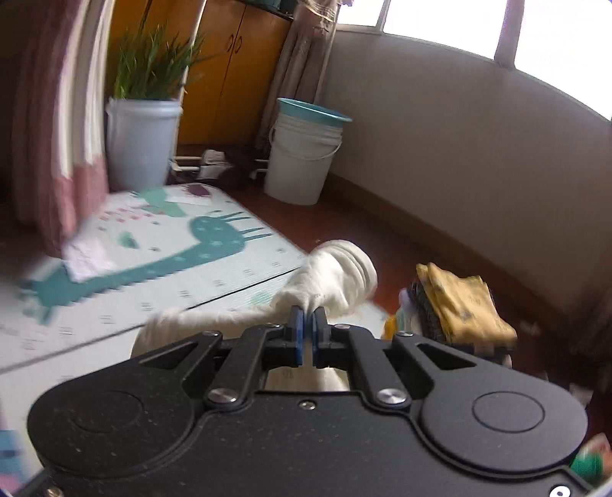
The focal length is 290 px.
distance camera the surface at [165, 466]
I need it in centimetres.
About 3.7 centimetres.
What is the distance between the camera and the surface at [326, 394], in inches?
About 2.5 inches.
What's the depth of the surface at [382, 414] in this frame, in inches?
About 2.2 inches.
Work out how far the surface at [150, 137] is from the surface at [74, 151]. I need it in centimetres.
About 46.6 centimetres.
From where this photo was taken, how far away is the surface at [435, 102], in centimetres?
About 108.2 centimetres.
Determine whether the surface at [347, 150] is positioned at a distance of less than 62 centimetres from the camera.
No.
